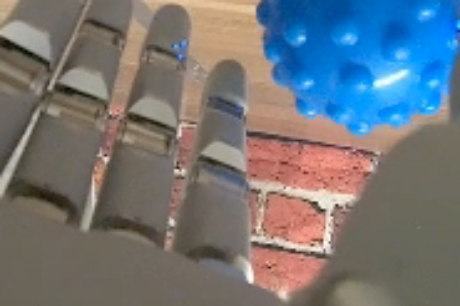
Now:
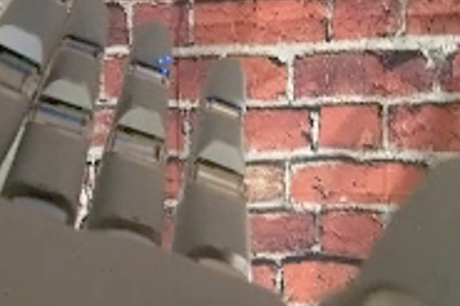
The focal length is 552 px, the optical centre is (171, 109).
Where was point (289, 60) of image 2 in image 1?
[329, 208]
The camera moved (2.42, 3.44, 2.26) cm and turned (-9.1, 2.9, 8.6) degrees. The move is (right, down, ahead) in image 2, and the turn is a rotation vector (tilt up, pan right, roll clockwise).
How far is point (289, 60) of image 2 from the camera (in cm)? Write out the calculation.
In image 1: (329, 208)
Lens distortion: small, but non-square pixels can throw off triangulation
Depth ≈ 75.0 cm
